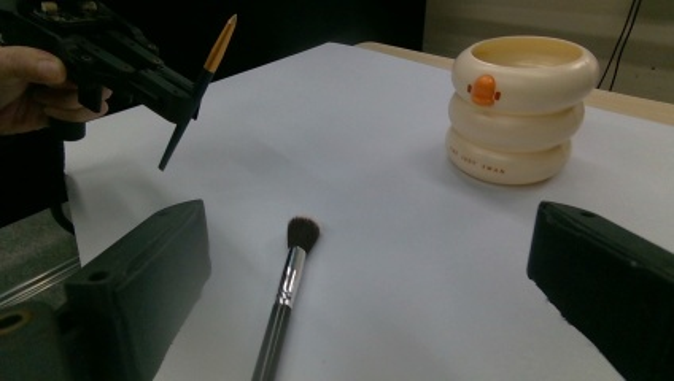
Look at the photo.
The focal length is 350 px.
Looking at the point at [177, 164] and the makeup brush at [290, 278], the camera sits closer to the makeup brush at [290, 278].
The camera's distance to the point at [255, 335] comes out to 212 millimetres.
From where the picture was taken, the cup at [522, 108] is about 247 millimetres away.
From the camera's viewpoint, the closer of the point at [120, 326] and the point at [67, 130] is the point at [120, 326].
The estimated depth of the point at [148, 127] from the camera is 464 millimetres.
The segment joining the point at [102, 148] and the makeup brush at [290, 278] has a length of 345 millimetres.
